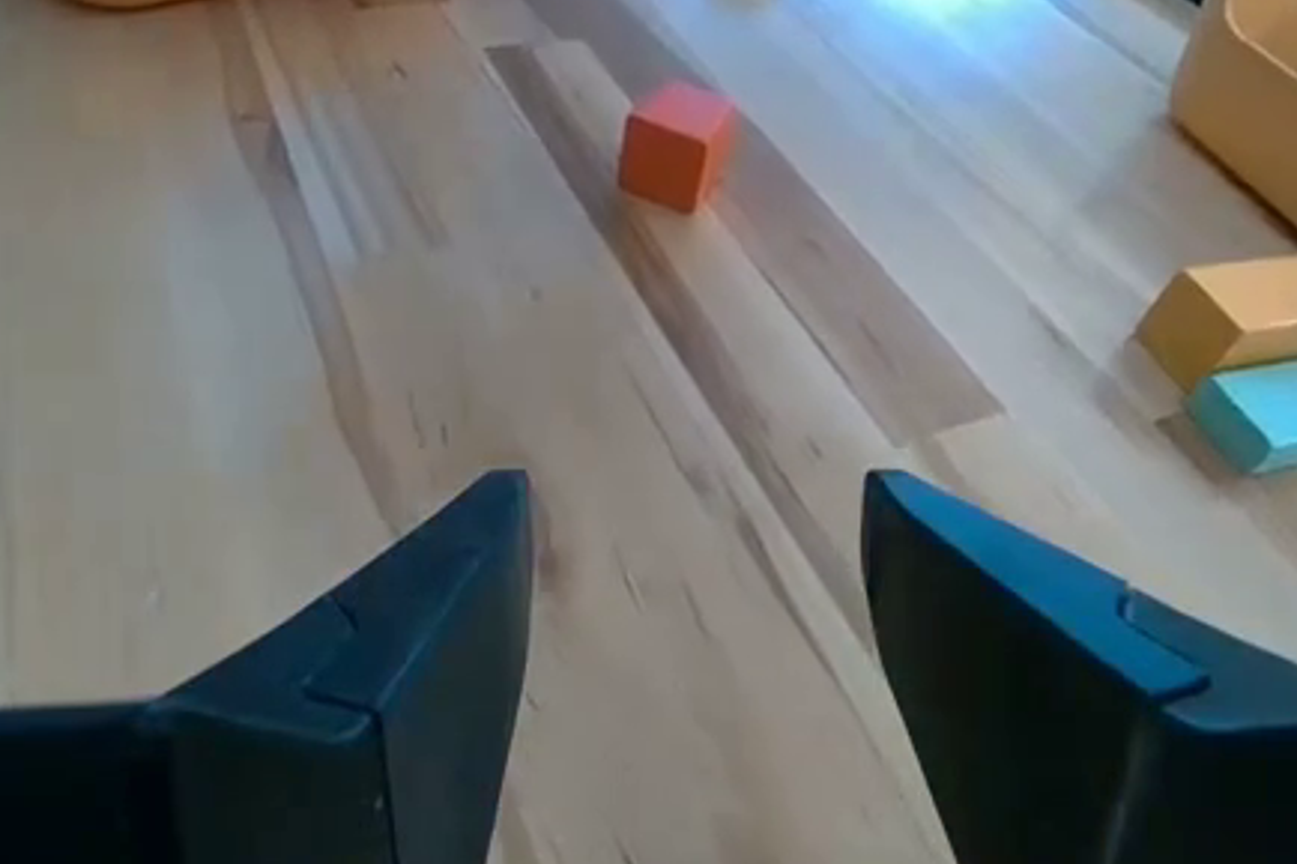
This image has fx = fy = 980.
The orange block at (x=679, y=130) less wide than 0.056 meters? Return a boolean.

true

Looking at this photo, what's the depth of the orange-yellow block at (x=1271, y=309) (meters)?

0.297 meters

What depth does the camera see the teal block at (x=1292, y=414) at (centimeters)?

28.5 centimeters

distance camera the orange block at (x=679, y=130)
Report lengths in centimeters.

32.0 centimeters

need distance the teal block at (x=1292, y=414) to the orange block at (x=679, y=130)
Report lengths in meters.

0.204 meters

